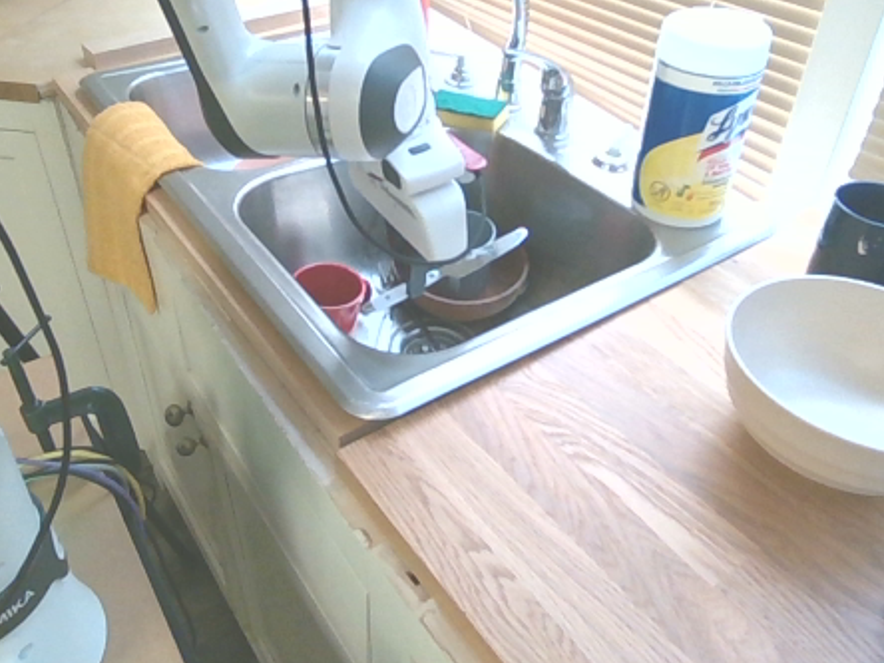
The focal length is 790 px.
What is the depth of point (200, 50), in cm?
60.9
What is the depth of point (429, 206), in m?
0.71
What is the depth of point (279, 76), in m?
0.63
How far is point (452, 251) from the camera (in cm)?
74.2
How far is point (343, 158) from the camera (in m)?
0.65
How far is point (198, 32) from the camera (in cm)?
59.4
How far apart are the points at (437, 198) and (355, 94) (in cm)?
14.9
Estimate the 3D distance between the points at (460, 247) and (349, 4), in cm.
24.0
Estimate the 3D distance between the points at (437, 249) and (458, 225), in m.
0.03
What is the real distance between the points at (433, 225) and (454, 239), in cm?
3.0
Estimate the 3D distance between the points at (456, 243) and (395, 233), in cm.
11.7
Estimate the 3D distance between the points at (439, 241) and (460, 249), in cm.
2.8
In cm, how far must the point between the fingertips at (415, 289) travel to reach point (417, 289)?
1.5
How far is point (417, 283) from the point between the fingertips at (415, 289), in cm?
2.3
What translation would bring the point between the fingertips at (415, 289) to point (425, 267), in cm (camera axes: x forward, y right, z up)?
-3.3, 1.0, 2.4
